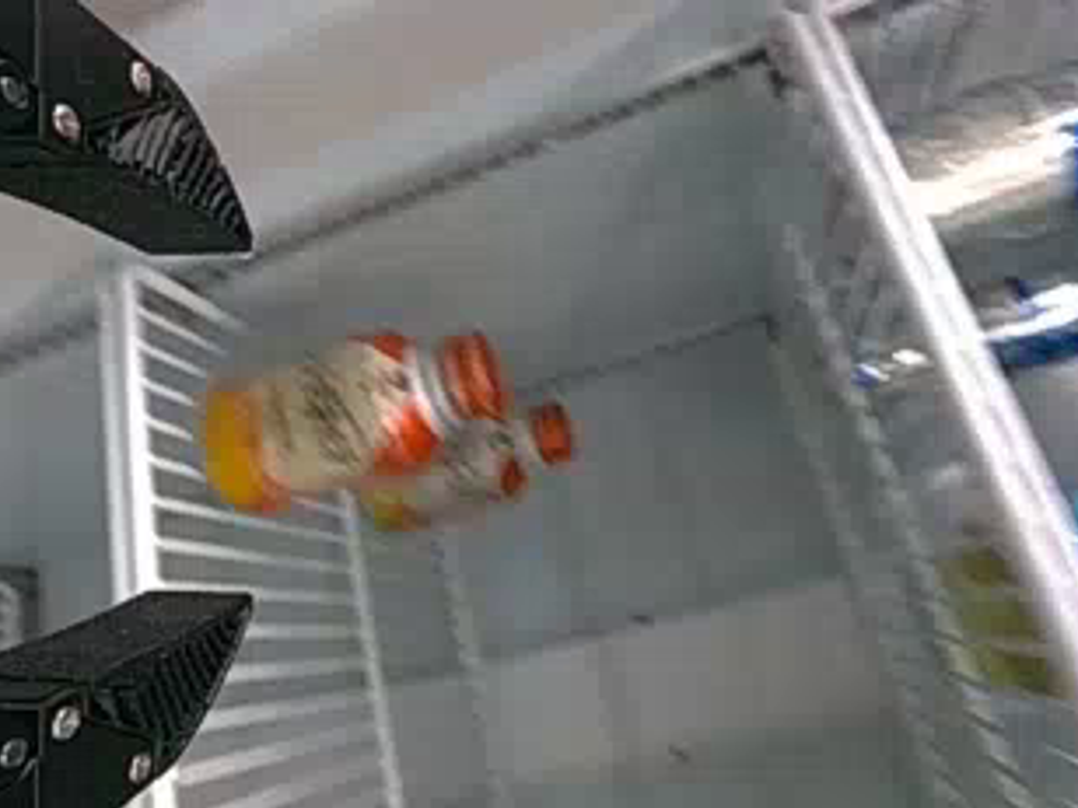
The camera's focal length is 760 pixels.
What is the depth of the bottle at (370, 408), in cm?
32.1
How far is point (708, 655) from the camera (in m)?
0.528
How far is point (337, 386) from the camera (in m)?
0.308
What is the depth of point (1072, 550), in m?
0.189
